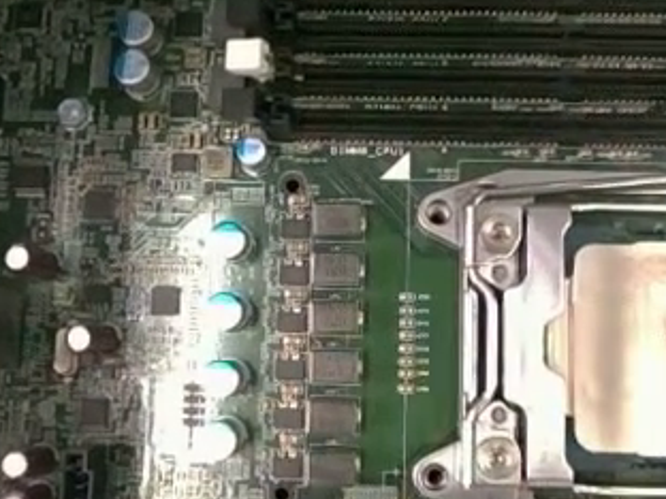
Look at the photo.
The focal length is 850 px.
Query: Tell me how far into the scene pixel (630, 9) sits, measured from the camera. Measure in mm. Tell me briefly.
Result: The z-distance from the camera to pixel (630, 9) is 184 mm.
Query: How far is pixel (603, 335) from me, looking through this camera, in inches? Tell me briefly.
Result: Pixel (603, 335) lies at roughly 6.7 in from the camera.
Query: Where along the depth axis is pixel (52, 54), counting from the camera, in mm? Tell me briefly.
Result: The depth of pixel (52, 54) is 196 mm.
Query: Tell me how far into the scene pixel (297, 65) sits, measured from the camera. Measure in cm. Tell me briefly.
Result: Looking through the camera, pixel (297, 65) is about 18.5 cm away.
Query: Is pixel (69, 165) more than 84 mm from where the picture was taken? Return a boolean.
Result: true
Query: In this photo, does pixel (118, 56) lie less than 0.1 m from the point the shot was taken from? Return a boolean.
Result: false
